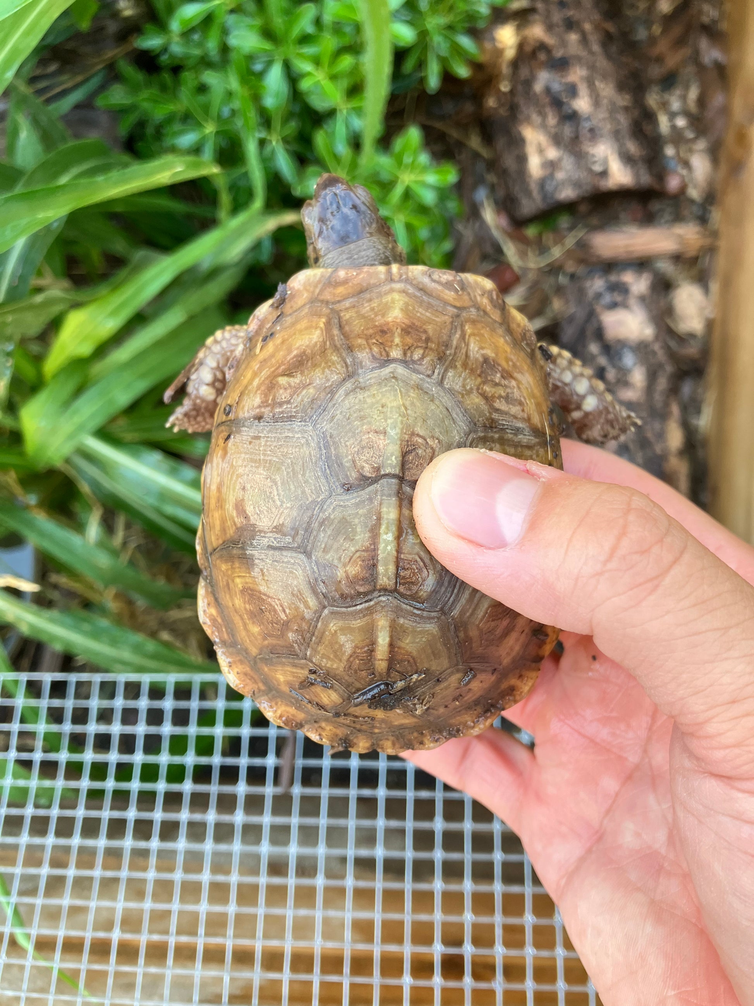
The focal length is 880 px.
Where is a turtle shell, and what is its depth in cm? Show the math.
Location: (350, 510)
Edges: (350, 748), (382, 269)
Size in the image = √((382 − 350)² + (748 − 269)²) = 480 px
Physical size ≈ 11.3 cm
Distance from the camera = focal length × physical size ÷ size in the image = 880 × 11.3 ÷ 480 = 20.7 cm
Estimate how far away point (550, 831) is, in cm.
25.2
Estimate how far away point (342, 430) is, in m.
0.200
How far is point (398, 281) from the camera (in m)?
0.216
